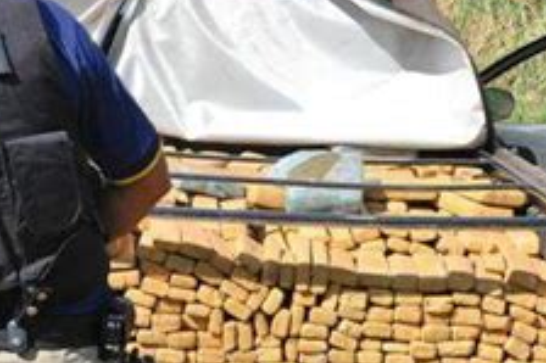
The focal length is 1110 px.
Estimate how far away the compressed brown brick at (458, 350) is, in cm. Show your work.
Endpoints: (437, 349), (475, 349)
True size ≈ 11.7 cm
Size in pixels = 475 - 437 = 38 px
Distance from the camera = focal length * true size / size in pixels = 1110 * 11.7 / 38 = 341.8 cm
